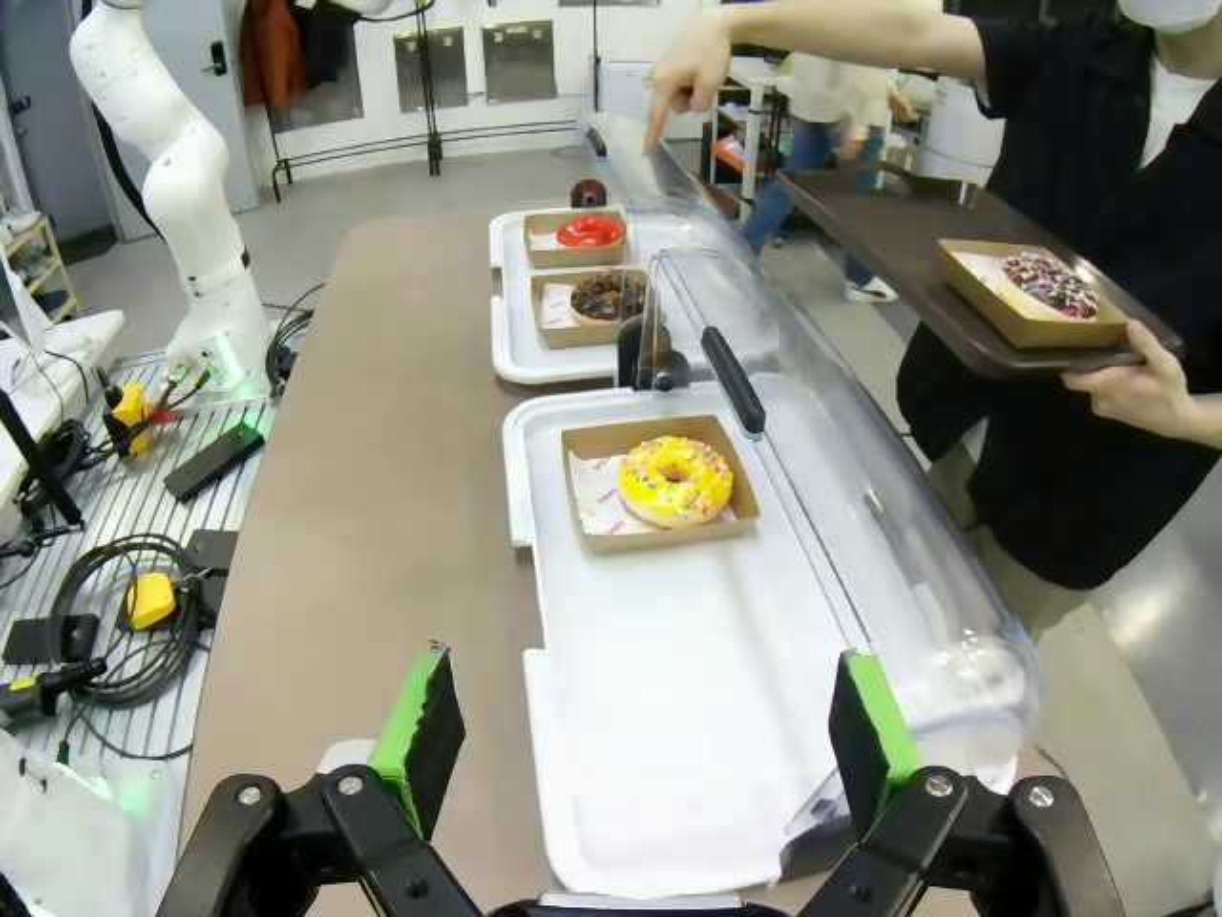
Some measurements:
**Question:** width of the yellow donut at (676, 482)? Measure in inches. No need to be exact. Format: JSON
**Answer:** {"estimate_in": 3}

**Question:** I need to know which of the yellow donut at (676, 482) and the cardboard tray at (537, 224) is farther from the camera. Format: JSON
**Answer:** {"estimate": "cardboard tray"}

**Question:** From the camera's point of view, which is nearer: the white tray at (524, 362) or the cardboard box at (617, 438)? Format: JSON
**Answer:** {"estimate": "cardboard box"}

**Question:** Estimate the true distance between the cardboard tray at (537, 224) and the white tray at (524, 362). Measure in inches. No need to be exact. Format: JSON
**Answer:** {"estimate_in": 14}

